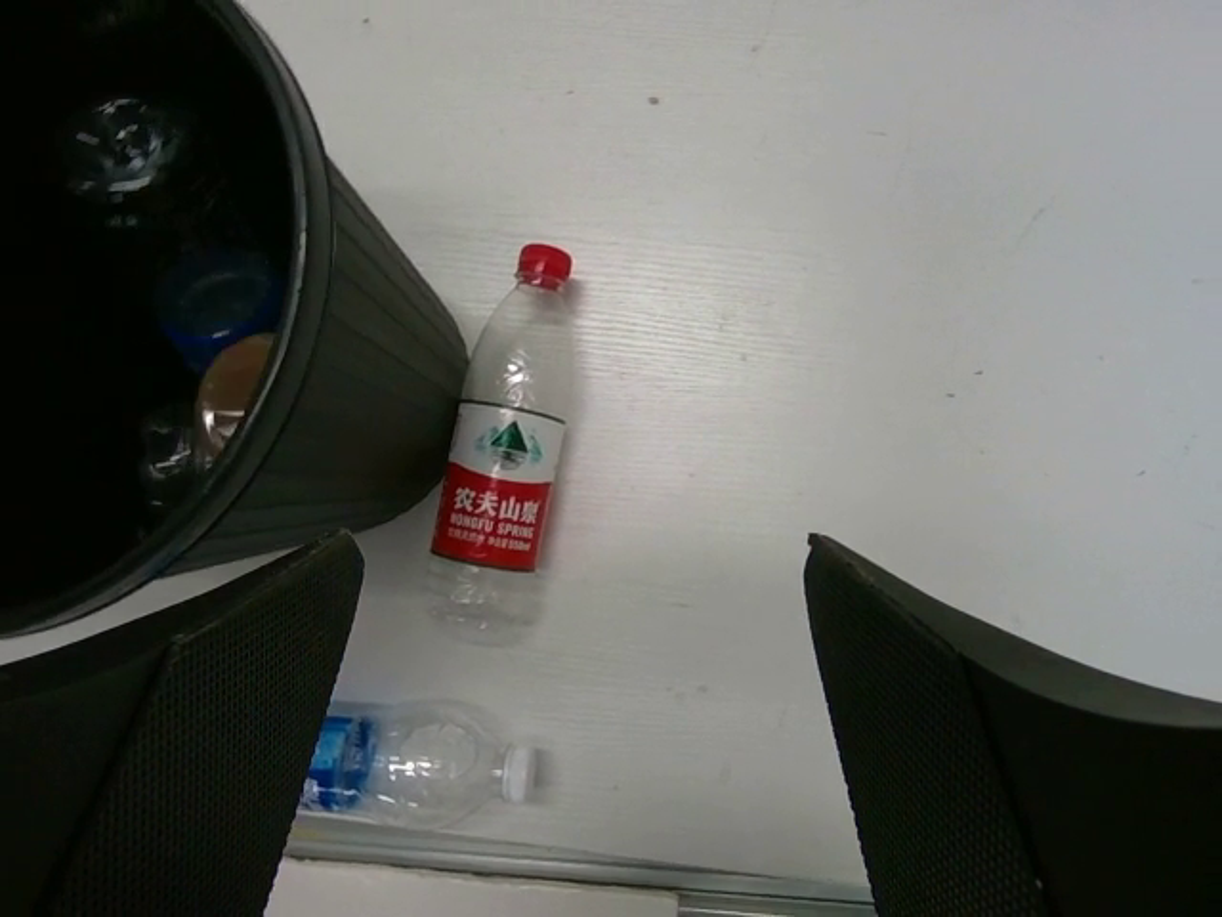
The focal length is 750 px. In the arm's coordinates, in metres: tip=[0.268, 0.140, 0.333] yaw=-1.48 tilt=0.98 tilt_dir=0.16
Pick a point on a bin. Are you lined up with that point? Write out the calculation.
Bin: at (340, 440)
Where the gripper would land if it went straight down: (656, 544)
Gap right in the picture ≈ -0.115 m
Gap up in the picture ≈ 0.041 m
Picture right, in the arm's axes = (cos(yaw), sin(yaw)) = (cos(-1.48), sin(-1.48)) = (0.091, -0.996)
Picture up, in the arm's axes = (-sin(yaw), cos(yaw)) = (0.996, 0.091)
Move = gap right × picture right + gap up × picture up = -0.115 × (0.091, -0.996) + 0.041 × (0.996, 0.091) = (0.030, 0.118) m
Goal = tip + move = (0.268, 0.140) + (0.030, 0.118) = (0.298, 0.258) m
Distance to move = √(0.030² + 0.118²) = 0.122 m
Lined up (within 0.02 m)? 0.122 ≥ 0.02, so no
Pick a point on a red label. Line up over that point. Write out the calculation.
Red label: at (489, 516)
Where the gripper would land if it went straight down: (656, 544)
Gap right in the picture ≈ -0.089 m
Gap up in the picture ≈ 0.014 m
Picture right, in the arm's axes = (cos(yaw), sin(yaw)) = (cos(-1.48), sin(-1.48)) = (0.091, -0.996)
Picture up, in the arm's axes = (-sin(yaw), cos(yaw)) = (0.996, 0.091)
Move = gap right × picture right + gap up × picture up = -0.089 × (0.091, -0.996) + 0.014 × (0.996, 0.091) = (0.006, 0.090) m
Goal = tip + move = (0.268, 0.140) + (0.006, 0.090) = (0.274, 0.230) m
Distance to move = √(0.006² + 0.090²) = 0.090 m
Lined up already (within 0.02 m)? 0.090 ≥ 0.02, so no
